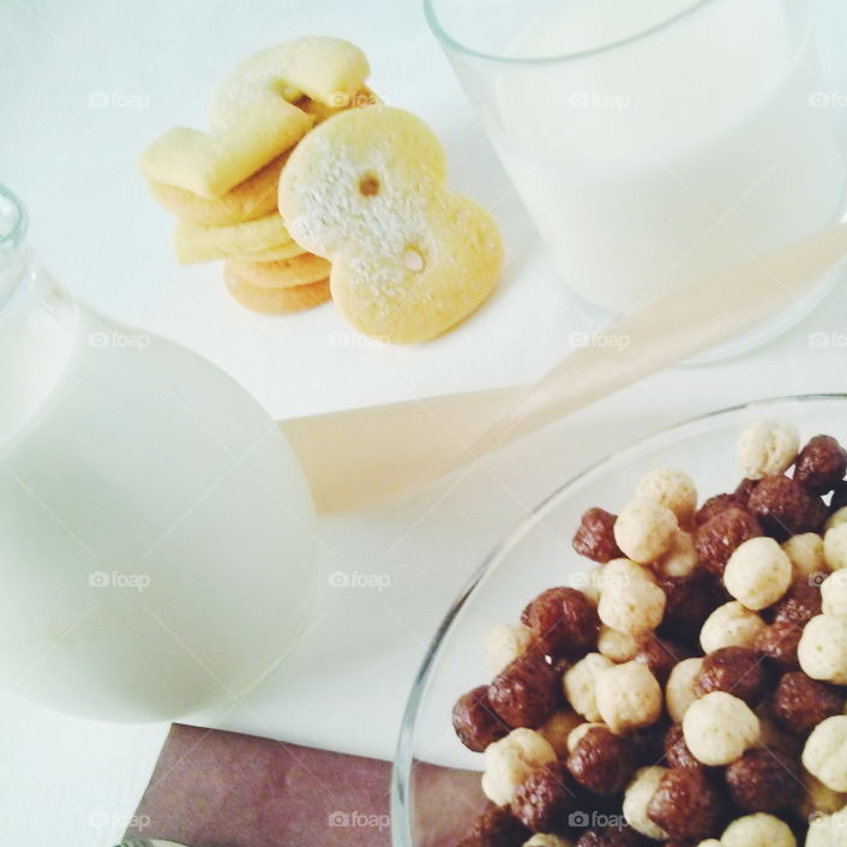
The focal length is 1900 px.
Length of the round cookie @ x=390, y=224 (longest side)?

50 mm

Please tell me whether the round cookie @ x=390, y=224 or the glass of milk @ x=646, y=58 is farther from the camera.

the round cookie

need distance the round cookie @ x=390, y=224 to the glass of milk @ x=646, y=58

78 mm

